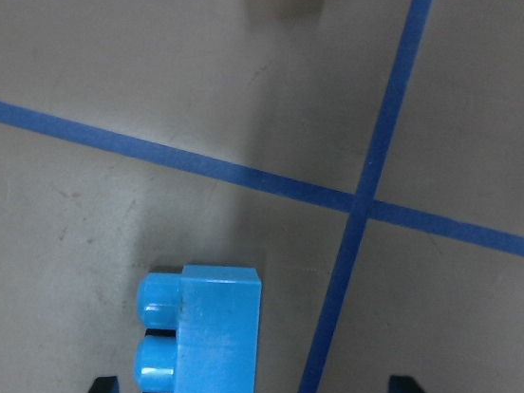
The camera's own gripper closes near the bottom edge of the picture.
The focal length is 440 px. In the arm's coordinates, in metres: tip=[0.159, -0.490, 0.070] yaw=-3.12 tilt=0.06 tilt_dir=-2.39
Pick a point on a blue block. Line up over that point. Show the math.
Blue block: pixel (204, 365)
Where the gripper would land: (246, 343)
Gap right in the picture ≈ -0.019 m
Gap up in the picture ≈ -0.010 m
Picture right, in the arm's axes = (cos(yaw), sin(yaw)) = (cos(-3.12), sin(-3.12)) = (-1.000, -0.022)
Picture up, in the arm's axes = (-sin(yaw), cos(yaw)) = (0.022, -1.000)
Move = gap right × picture right + gap up × picture up = -0.019 × (-1.000, -0.022) + (-0.010) × (0.022, -1.000) = (0.019, 0.010) m
New position = tip + move = (0.159, -0.490) + (0.019, 0.010) = (0.178, -0.480) m
Length of the move = √(0.019² + 0.010²) = 0.021 m
Lined up before the move (within 0.02 m)? 0.021 ≥ 0.02, so no
